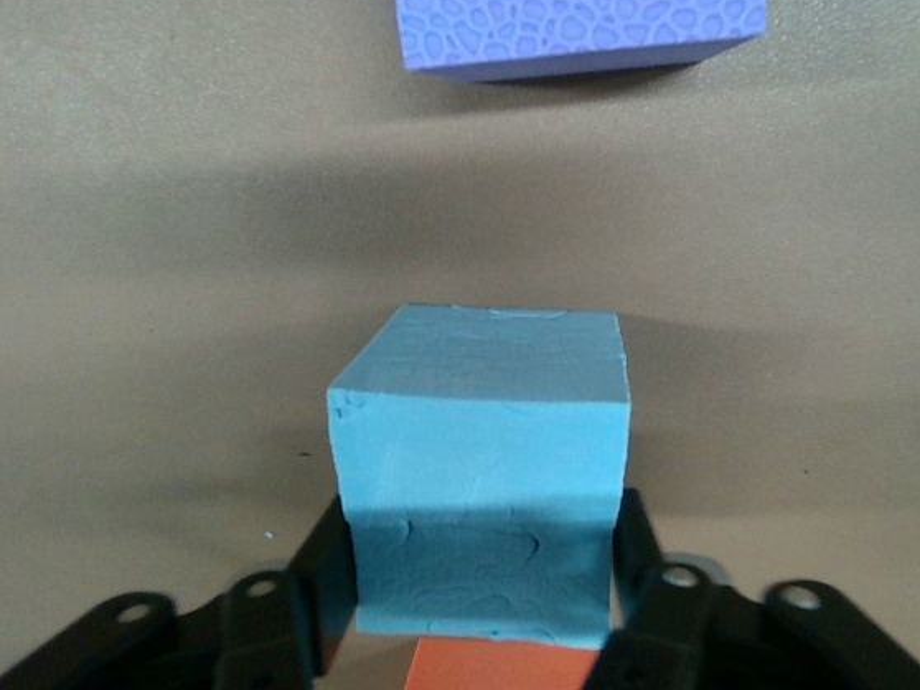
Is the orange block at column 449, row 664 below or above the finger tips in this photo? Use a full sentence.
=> The orange block at column 449, row 664 appears below the finger tips in the photo.
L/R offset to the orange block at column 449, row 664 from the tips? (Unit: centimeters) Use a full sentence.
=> Measured left/right from the fingertips, the orange block at column 449, row 664 sits 1.6 cm to the left.
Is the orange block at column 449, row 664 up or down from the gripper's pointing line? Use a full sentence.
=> To aim directly at the orange block at column 449, row 664, the end effector must shift, in its own frame, down.
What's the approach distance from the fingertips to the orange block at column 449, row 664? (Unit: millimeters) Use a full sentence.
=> The gripper's remaining advance to be level with the orange block at column 449, row 664 is 36 mm.
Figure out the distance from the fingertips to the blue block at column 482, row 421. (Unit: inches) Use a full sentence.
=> Measured from the fingertips, the blue block at column 482, row 421 is 2.0 in away.
